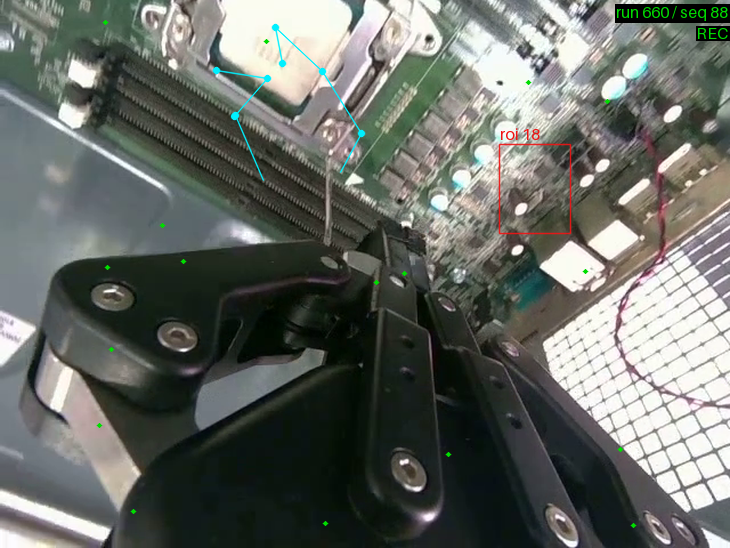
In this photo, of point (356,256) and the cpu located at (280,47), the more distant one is the cpu located at (280,47).
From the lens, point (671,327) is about 15.5 centimetres away.
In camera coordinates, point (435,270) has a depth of 23.5 centimetres.
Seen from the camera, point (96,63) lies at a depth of 17.6 centimetres.
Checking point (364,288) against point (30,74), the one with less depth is point (364,288).
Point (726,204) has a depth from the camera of 16.0 centimetres.
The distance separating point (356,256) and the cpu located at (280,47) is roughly 9.7 centimetres.
